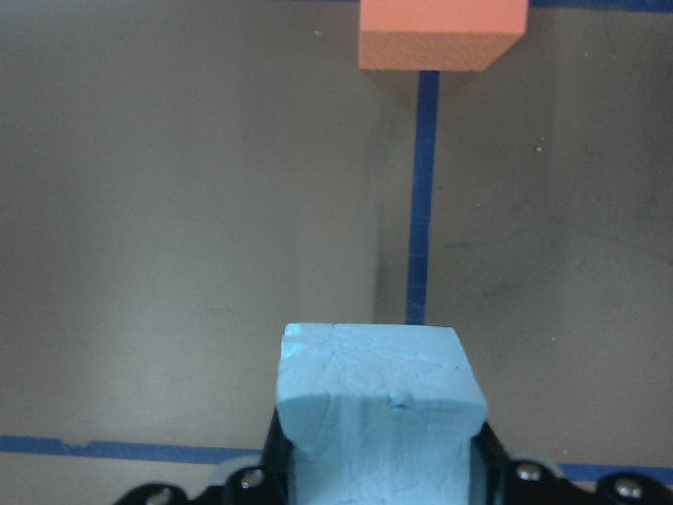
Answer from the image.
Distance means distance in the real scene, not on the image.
Prompt: What's the straight distance from the spot at column 569, row 231 over to the spot at column 97, row 278? Answer in a sentence.
Response: Measured in 3D, the distance from the spot at column 569, row 231 to the spot at column 97, row 278 is 24.1 cm.

Prompt: Looking at this photo, what's the depth of the spot at column 149, row 187? Answer in a sentence.
Response: The spot at column 149, row 187 sits 24.6 cm from the camera.

Prompt: Can you tell how far the spot at column 77, row 304 is from the camera? Answer in a sentence.
Response: In camera coordinates, the spot at column 77, row 304 has a depth of 25.6 cm.

Prompt: Not the pixel distance, the real one: how far is the spot at column 52, row 83 from the spot at column 378, row 310? Answer in a sentence.
Response: The distance of the spot at column 52, row 83 from the spot at column 378, row 310 is about 19.8 cm.

Prompt: Estimate the real-world distance between the spot at column 140, row 40 and the spot at column 77, row 304. Answer in a sentence.
Response: A straight line from the spot at column 140, row 40 to the spot at column 77, row 304 would be 13.7 cm long.

Prompt: So how far away from us is the spot at column 378, row 310 in this picture? Answer in a sentence.
Response: The range from the camera to the spot at column 378, row 310 is 25.2 cm.

